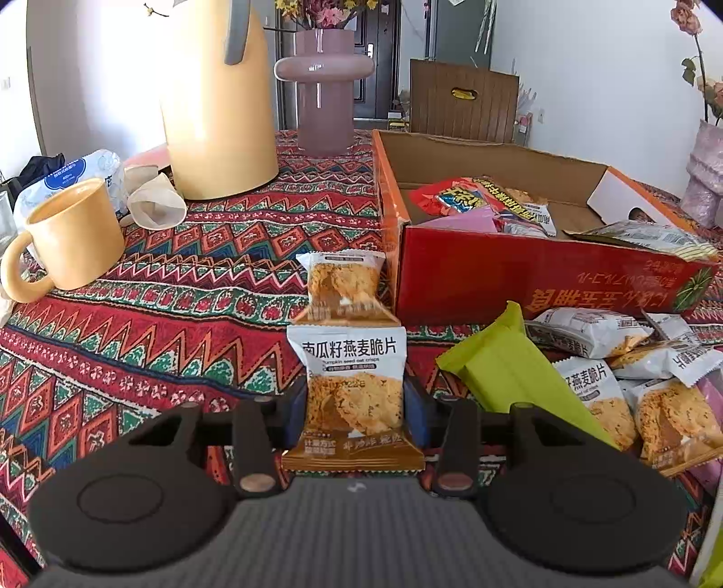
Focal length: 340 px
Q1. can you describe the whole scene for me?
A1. a table covered with a red patterned cloth holds lots of small snack packets, some loose and some in an open red cardboard box. a yellow mug, paper cups, a big yellow jug and a mauve vase of flowers are on the left and toward the back. in front, a black gripper has its fingers on either side of one packet, and there are white walls and a dark door behind.

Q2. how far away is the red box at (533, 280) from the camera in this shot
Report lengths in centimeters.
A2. 18.3 cm

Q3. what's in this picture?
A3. a black gripper is around a small packet of snacks on a patterned tablecloth, with more packets, an open red box, a mug and a yellow jug nearby.

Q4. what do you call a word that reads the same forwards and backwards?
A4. a palindrome

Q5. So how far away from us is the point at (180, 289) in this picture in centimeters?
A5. 23.3 cm

